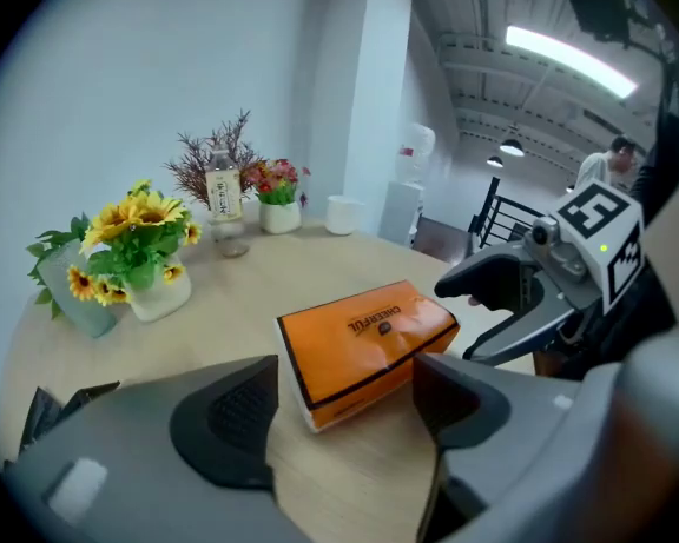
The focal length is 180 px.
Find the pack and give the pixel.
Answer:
(366, 349)

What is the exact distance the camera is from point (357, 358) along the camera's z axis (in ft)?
0.379

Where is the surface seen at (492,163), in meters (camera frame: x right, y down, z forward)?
(3.562, -2.574, 2.967)

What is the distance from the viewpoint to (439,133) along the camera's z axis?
2444 mm

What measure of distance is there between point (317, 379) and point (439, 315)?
4.73 inches

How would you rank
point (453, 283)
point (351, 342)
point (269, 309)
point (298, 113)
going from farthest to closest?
point (298, 113), point (269, 309), point (453, 283), point (351, 342)

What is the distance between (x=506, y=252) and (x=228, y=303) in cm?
36.0

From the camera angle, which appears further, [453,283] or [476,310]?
[476,310]

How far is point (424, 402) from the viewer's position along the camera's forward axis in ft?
0.241

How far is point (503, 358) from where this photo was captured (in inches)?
3.71

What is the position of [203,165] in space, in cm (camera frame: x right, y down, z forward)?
(-27.2, -21.0, 27.4)

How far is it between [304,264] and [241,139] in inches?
25.71

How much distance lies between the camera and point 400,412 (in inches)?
5.83

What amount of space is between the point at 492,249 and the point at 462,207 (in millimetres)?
4942

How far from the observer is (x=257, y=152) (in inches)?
25.83

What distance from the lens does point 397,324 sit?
0.459ft

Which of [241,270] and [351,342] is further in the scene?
[241,270]

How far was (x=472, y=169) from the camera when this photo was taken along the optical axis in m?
3.329
